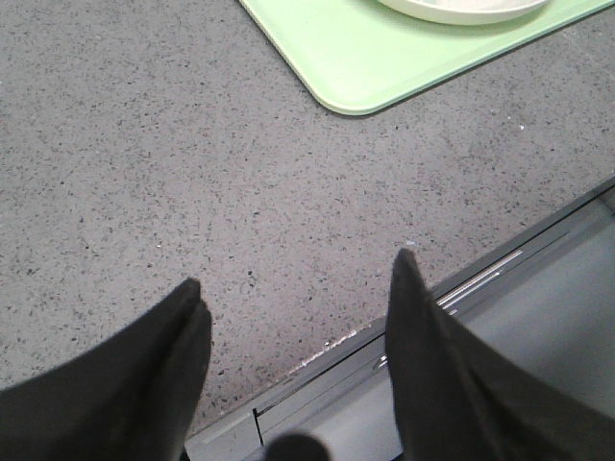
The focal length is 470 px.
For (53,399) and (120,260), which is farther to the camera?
(120,260)

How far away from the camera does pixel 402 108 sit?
1.183 ft

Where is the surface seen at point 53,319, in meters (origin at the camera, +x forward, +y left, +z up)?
(0.266, 0.143, -0.062)

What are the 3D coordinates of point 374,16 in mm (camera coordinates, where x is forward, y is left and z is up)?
(406, -56, 165)

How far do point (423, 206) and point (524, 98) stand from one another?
13.6 cm

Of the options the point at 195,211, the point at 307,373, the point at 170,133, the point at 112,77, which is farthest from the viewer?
the point at 112,77

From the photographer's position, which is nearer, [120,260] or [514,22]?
[120,260]

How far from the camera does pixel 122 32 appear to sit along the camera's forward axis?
38.2 centimetres

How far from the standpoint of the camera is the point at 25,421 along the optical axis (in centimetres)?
6.2

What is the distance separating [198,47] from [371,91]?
0.14 metres

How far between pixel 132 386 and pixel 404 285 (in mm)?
66

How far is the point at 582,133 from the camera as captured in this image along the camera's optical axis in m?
0.36

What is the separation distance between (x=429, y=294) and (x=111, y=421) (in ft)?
0.22

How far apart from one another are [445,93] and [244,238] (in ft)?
0.65

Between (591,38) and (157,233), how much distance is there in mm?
396

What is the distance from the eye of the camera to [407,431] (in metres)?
0.10

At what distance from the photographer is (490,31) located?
15.95 inches

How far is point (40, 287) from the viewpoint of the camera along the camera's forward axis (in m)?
0.27

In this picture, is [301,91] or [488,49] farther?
[488,49]

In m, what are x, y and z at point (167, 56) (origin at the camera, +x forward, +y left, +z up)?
(0.372, 0.110, 0.120)

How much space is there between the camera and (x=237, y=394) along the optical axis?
252 mm

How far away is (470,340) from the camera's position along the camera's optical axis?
0.09m

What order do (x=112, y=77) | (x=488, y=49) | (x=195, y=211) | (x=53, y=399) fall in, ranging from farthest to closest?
(x=488, y=49)
(x=112, y=77)
(x=195, y=211)
(x=53, y=399)
